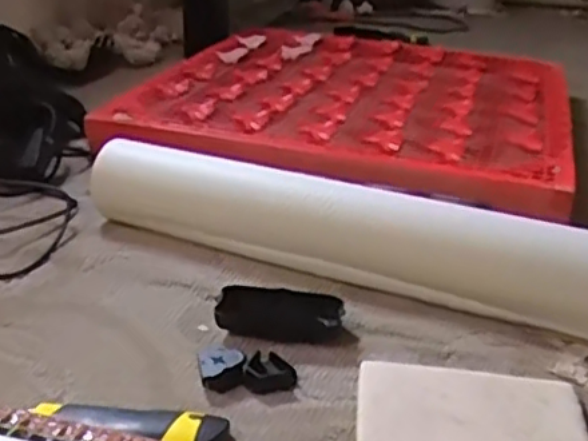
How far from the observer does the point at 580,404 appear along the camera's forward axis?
1.902ft

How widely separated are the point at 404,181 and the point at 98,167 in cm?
34.3

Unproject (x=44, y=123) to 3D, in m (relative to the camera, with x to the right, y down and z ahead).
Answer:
(-0.292, -0.114, 0.905)

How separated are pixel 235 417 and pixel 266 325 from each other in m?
0.10

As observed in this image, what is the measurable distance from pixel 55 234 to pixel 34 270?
0.06 m

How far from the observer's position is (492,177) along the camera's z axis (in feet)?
2.79

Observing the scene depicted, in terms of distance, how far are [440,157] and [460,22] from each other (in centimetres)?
98.2

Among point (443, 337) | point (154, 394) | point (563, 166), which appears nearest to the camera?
point (154, 394)

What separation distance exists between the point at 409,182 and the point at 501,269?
0.22 meters

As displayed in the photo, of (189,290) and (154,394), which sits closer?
(154,394)

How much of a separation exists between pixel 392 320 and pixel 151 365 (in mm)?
215

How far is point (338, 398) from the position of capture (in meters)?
0.59

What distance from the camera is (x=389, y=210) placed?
72.3 centimetres

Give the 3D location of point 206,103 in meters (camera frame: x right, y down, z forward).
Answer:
(-0.114, -0.153, 1.000)

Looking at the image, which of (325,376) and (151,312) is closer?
(325,376)

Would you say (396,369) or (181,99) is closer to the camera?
(396,369)

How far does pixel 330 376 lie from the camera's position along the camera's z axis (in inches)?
24.26

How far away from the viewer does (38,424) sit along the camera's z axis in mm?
473

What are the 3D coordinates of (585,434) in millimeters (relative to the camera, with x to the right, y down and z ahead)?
(210, 154, 540)

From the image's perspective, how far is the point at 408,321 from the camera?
682 mm

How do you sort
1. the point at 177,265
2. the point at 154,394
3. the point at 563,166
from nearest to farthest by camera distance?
the point at 154,394, the point at 177,265, the point at 563,166

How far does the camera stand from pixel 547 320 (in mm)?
669

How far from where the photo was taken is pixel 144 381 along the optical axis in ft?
2.00
